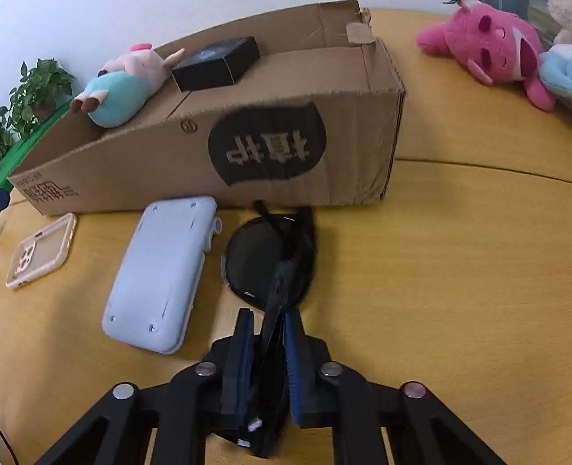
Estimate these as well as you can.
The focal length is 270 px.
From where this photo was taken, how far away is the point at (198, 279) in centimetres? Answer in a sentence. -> The range from the camera to the point at (198, 279) is 14.6 cm.
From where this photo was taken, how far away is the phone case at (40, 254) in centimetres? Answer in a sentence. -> The range from the camera to the phone case at (40, 254) is 22.5 cm.
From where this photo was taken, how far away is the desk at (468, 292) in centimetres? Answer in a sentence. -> The range from the camera to the desk at (468, 292) is 12.0 cm.
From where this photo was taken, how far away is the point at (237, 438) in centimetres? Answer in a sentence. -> The range from the camera to the point at (237, 438) is 9.1 cm.
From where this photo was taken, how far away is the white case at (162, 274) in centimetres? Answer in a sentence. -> The range from the camera to the white case at (162, 274) is 14.0 cm.
